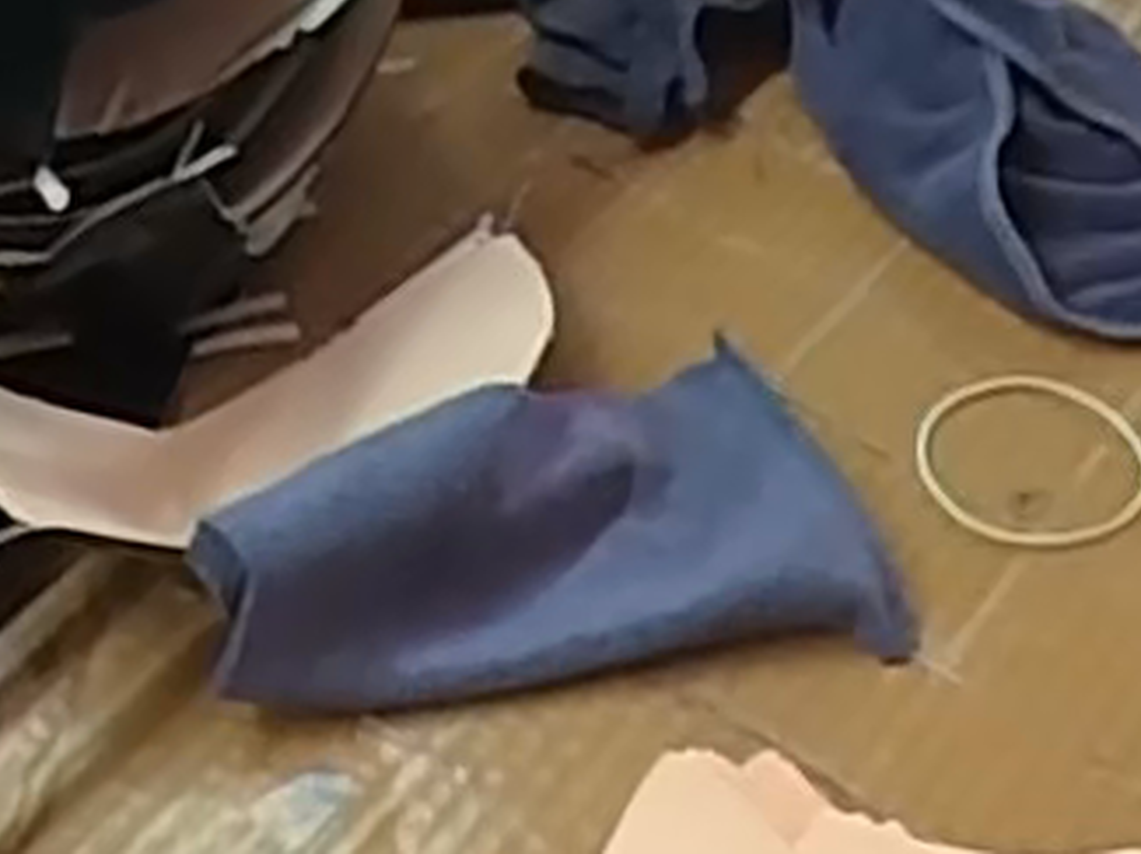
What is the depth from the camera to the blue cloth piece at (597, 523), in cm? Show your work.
Edges: (188, 559), (858, 492)
True size across the view ~ 15.0 cm
Apparent size = sqrt((858 - 188)**2 + (559 - 492)**2) = 673 px
Focal length ~ 2040 px
Depth = focal length * true size / apparent size = 2040 * 15.0 / 673 = 45.5 cm
